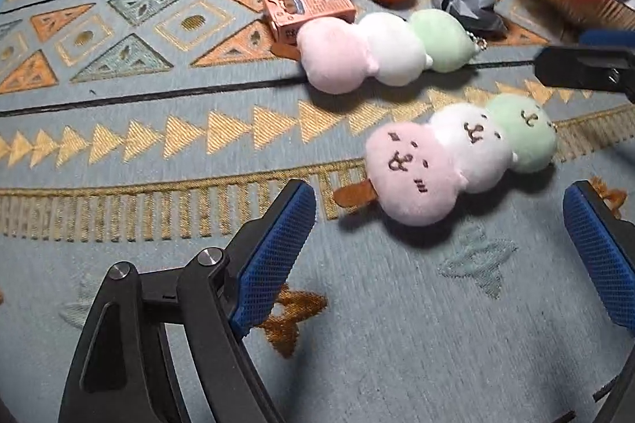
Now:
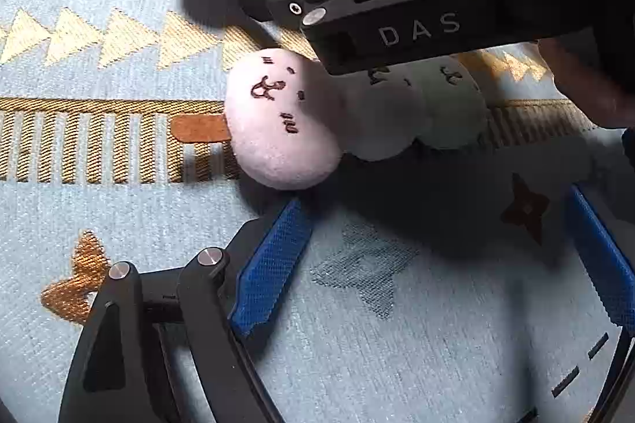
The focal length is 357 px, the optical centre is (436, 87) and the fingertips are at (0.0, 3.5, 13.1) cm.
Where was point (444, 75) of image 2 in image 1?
[523, 119]
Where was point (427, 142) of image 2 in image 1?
[516, 170]
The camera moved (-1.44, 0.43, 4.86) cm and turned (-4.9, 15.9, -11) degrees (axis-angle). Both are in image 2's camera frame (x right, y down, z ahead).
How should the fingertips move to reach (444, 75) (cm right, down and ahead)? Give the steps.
Match in image 1: (523, 119)
Lens distortion: too large to triangulate
Estimated depth ≈ 15.0 cm
Right of the camera = (x − centre x) × depth ÷ focal length = (444 − 436) × 15.0 ÷ 357 = 0.3 cm
Down from the camera = (y − centre y) × depth ÷ focal length = (75 − 87) × 15.0 ÷ 357 = -0.5 cm
From the fingertips = (right, down, depth) − fingertips = (0.3, -0.5, 15.0) − (0.0, 3.5, 13.1) = (0.3, -4.0, 1.9) cm
Between the fingers? no
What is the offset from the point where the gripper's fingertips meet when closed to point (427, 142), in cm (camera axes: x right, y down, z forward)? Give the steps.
Match in image 1: (516, 170)
Lens distortion: too large to triangulate
Estimated depth ≈ 14.7 cm
Right of the camera = (x − centre x) × depth ÷ focal length = (427 − 436) × 14.7 ÷ 357 = -0.4 cm
Down from the camera = (y − centre y) × depth ÷ focal length = (142 − 87) × 14.7 ÷ 357 = 2.3 cm
From the fingertips = (right, down, depth) − fingertips = (-0.4, 2.3, 14.7) − (0.0, 3.5, 13.1) = (-0.4, -1.2, 1.6) cm
Between the fingers? no
